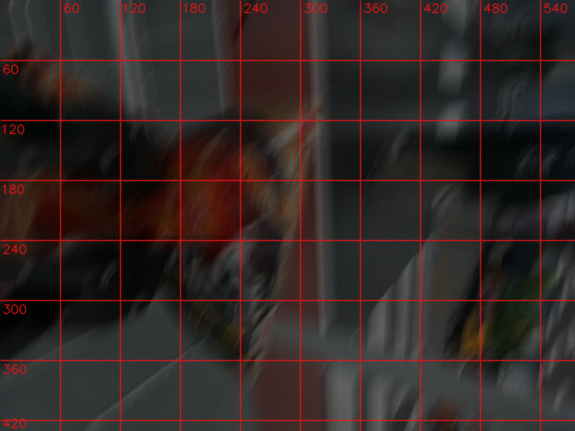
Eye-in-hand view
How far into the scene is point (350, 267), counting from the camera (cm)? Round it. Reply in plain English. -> The depth is 304 cm.
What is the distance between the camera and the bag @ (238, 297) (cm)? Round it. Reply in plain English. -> Around 17 cm.
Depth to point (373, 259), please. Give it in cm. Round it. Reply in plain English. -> It's roughly 343 cm from the lens.
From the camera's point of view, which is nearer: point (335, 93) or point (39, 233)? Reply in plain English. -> Looks like point (39, 233).
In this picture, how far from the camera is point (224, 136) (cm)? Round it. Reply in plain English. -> Roughly 18 cm from the viewpoint.
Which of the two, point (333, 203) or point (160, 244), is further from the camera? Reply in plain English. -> Point (333, 203) is the farther one.
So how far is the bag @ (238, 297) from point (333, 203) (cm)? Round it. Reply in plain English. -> Approximately 255 cm.
